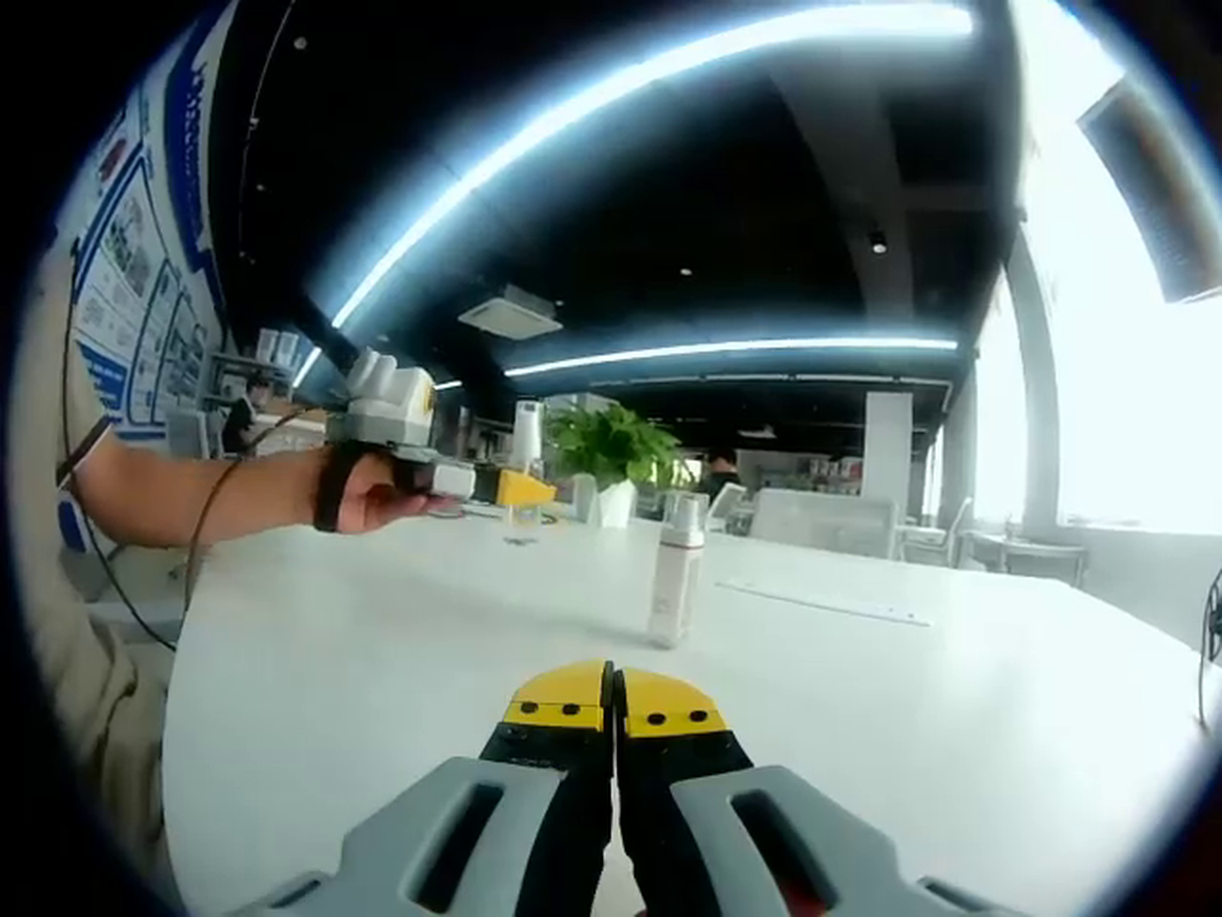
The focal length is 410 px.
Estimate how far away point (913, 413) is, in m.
4.93
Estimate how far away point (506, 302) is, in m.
3.75
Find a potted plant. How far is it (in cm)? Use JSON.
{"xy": [613, 447], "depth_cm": 97.3}
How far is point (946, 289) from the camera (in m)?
2.33
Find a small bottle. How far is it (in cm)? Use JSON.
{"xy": [680, 545], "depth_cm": 29.2}
